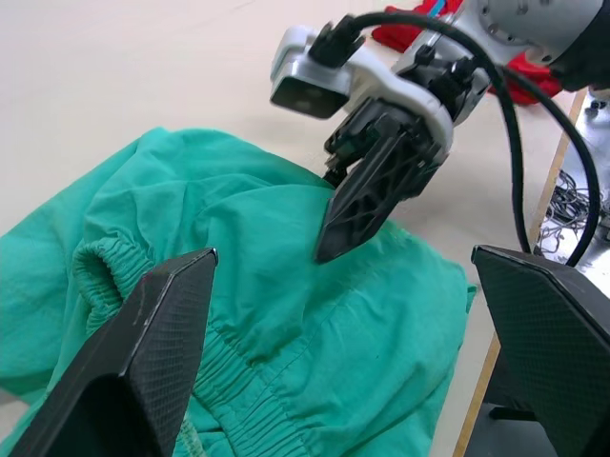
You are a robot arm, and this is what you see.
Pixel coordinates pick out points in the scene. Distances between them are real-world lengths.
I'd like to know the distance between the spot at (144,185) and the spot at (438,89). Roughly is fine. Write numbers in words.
Seventeen centimetres.
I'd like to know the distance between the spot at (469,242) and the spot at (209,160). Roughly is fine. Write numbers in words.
Eighteen centimetres.
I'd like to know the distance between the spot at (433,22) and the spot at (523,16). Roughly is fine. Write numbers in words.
Eight centimetres.
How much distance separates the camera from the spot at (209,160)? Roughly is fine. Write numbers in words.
Twenty-three centimetres.
